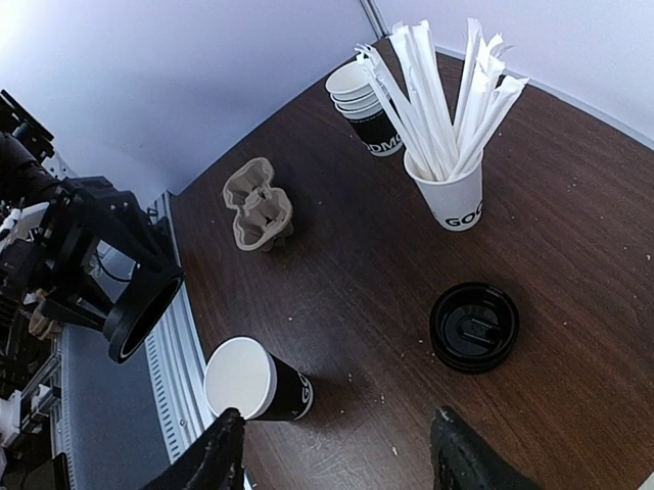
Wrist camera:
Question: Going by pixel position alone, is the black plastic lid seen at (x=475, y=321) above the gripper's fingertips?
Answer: yes

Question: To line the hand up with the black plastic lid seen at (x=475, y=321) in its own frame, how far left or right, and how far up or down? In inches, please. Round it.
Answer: 6 inches right and 4 inches down

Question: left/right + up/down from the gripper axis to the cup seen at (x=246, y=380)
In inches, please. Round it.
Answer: 3 inches left and 6 inches down

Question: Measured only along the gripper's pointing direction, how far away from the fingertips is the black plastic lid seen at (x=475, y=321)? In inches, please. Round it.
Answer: 8 inches

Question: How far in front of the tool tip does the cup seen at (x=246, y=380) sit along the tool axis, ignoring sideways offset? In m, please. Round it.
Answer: 0.17 meters

